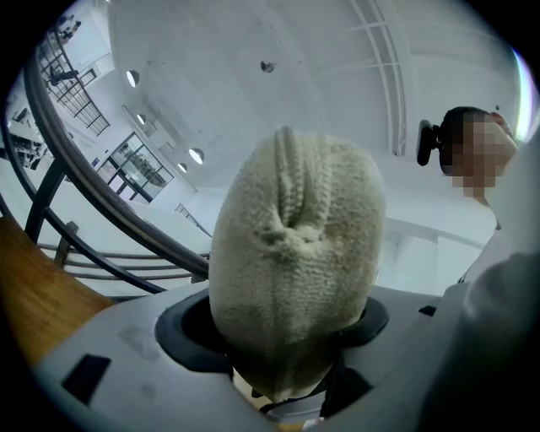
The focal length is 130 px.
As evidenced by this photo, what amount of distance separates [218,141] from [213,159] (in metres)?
1.090

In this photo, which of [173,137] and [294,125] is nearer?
[294,125]

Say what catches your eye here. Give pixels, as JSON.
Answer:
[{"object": "case", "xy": [295, 254]}]

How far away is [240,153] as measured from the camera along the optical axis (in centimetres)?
370.0

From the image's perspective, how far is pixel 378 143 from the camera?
5.182ft

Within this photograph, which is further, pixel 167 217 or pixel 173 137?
pixel 173 137

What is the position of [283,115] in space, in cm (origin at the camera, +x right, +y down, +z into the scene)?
(21.0, -195.3, 213.5)

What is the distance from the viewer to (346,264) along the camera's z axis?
53mm

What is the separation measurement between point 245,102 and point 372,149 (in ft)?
8.774

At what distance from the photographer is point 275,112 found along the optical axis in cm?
216.5

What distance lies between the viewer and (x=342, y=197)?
2.10 inches

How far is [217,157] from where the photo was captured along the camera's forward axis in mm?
4345

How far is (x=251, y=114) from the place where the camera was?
2.429 m

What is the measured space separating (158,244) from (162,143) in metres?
6.226

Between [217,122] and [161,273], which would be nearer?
[161,273]

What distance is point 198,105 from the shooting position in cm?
258.6

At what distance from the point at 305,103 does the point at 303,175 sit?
2600 millimetres

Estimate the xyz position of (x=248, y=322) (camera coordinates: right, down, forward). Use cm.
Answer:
(-1.4, 6.0, 5.8)
